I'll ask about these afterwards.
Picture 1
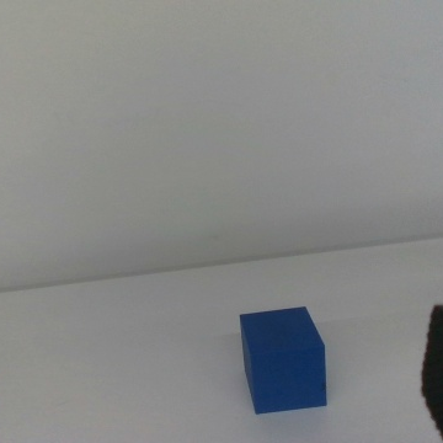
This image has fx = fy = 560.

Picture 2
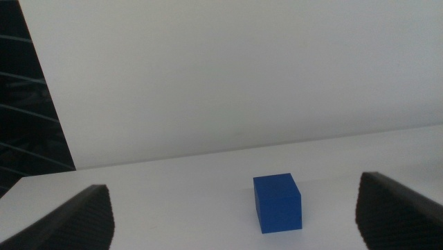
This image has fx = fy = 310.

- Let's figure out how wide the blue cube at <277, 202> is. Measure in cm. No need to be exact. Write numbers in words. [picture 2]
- Five centimetres.
